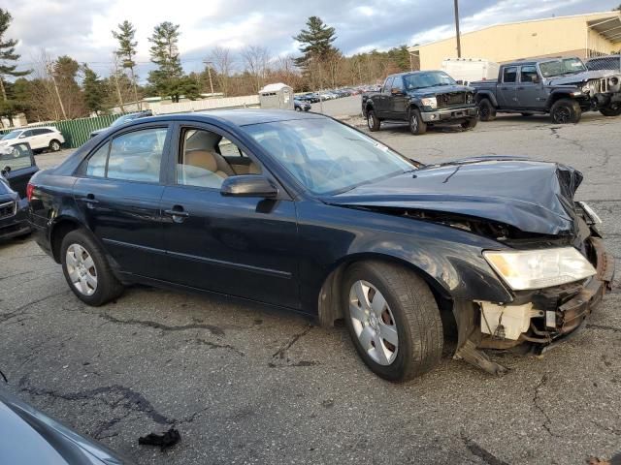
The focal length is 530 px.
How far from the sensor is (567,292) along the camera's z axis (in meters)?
2.58

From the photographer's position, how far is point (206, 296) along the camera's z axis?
151 inches

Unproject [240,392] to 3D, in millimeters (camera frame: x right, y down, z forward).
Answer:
(-416, 950, 3111)

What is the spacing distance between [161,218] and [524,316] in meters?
2.53

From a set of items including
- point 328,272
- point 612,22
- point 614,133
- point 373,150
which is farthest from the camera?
point 612,22

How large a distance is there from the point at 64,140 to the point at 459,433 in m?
36.2

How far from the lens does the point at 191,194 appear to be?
12.1 ft

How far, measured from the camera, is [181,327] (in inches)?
161

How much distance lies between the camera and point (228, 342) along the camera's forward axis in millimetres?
3752

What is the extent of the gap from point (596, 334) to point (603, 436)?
1.02m

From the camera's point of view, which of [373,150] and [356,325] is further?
[373,150]

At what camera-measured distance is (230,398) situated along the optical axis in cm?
306

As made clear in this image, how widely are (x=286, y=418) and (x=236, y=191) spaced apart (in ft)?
4.35

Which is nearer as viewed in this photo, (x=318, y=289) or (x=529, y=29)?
(x=318, y=289)

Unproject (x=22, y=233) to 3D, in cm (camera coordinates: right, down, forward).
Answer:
(-431, 2, 788)

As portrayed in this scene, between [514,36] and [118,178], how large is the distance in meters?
57.7

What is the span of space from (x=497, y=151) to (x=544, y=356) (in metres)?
8.91

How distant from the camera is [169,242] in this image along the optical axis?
3.85m

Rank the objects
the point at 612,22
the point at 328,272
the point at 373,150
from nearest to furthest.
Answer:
1. the point at 328,272
2. the point at 373,150
3. the point at 612,22

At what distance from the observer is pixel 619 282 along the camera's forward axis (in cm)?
393

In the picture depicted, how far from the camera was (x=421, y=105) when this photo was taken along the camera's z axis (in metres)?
15.5

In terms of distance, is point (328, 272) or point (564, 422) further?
point (328, 272)

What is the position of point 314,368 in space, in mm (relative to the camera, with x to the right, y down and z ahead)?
(27, 850, 3281)
